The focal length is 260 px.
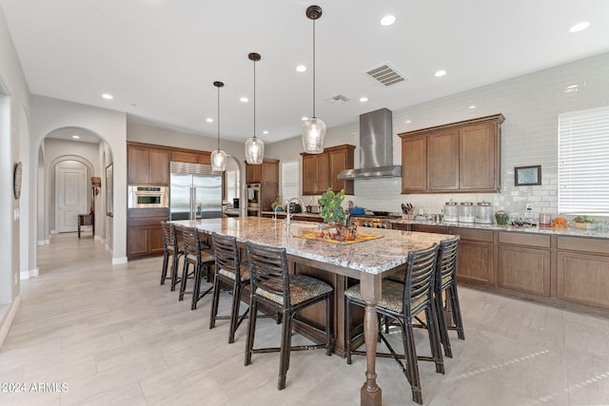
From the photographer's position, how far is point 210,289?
343 cm

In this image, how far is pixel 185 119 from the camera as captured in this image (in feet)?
18.9

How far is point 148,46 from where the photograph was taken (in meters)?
3.01

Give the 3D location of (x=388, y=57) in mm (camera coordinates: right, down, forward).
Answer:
(1038, -1794, 3254)

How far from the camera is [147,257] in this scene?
562cm

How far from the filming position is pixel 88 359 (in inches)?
82.2

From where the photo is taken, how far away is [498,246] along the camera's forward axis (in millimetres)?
3459

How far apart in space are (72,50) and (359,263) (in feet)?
13.3

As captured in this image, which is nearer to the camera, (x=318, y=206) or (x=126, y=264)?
(x=126, y=264)

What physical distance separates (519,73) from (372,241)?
3.56 m

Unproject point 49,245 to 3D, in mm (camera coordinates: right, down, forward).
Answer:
(-6736, 1129, 6961)

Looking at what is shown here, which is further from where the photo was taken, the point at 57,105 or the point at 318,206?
the point at 318,206

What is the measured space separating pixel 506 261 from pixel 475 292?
1.86 ft

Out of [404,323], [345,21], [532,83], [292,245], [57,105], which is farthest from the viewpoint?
[57,105]

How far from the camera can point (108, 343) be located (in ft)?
7.61

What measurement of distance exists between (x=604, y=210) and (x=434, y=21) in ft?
10.3

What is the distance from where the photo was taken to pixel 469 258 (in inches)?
146

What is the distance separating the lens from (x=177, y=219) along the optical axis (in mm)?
6047

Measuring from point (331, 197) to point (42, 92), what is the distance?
5244mm

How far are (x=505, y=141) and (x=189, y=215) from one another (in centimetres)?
626

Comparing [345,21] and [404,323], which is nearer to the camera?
[404,323]

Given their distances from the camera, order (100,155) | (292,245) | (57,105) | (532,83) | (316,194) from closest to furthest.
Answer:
(292,245), (532,83), (57,105), (316,194), (100,155)

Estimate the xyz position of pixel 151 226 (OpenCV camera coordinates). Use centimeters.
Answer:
(-328, 51, 567)
